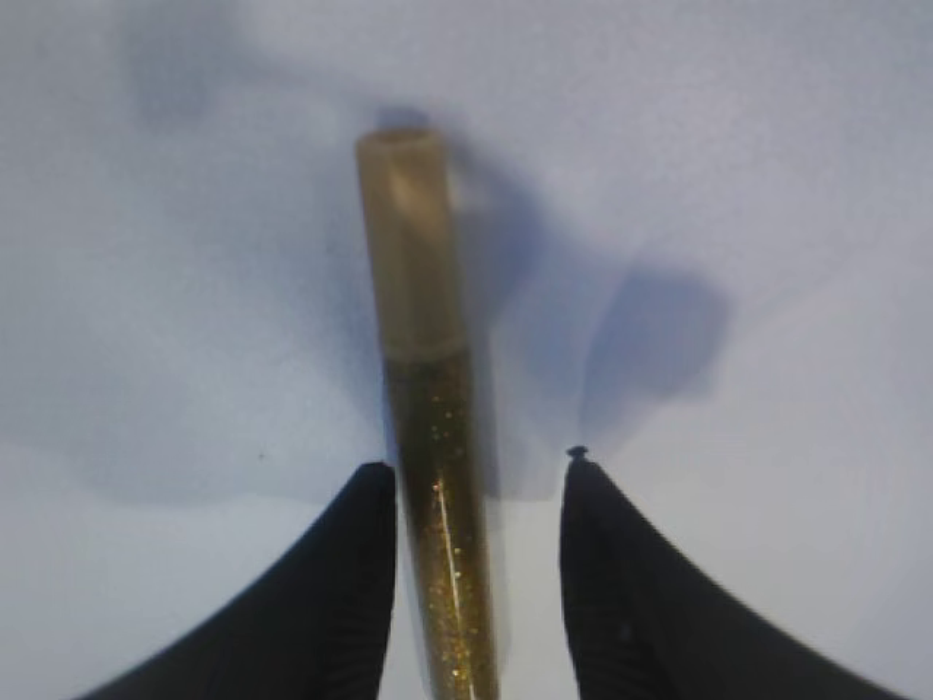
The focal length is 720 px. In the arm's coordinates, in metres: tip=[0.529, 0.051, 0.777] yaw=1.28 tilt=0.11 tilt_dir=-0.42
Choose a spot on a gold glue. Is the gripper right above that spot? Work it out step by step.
Gold glue: pixel (426, 439)
Spot straight below the gripper: (480, 515)
Gap right in the picture ≈ -0.009 m
Gap up in the picture ≈ 0.016 m
Picture right, in the arm's axes = (cos(yaw), sin(yaw)) = (cos(1.28), sin(1.28)) = (0.287, 0.958)
Picture up, in the arm's axes = (-sin(yaw), cos(yaw)) = (-0.958, 0.287)
Move = gap right × picture right + gap up × picture up = -0.009 × (0.287, 0.958) + 0.016 × (-0.958, 0.287) = (-0.018, -0.004) m
New position = tip + move = (0.529, 0.051) + (-0.018, -0.004) = (0.511, 0.047) m
Distance to move = √((-0.018)² + (-0.004)²) = 0.018 m
Lined up (within 0.02 m)? 0.018 < 0.02, so yes
